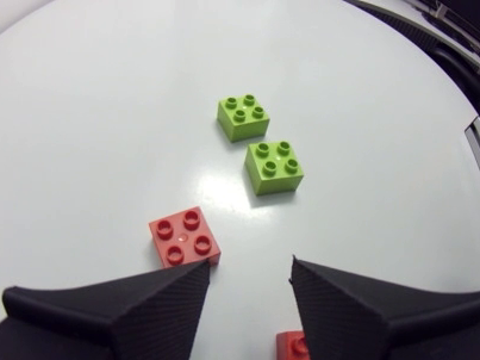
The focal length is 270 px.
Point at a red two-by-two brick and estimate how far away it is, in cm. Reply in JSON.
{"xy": [182, 237], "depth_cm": 14.1}
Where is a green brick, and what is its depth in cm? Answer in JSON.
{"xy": [275, 172], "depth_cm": 17.7}
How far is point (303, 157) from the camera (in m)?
0.21
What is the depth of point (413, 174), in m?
0.23
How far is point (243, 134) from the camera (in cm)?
20.6
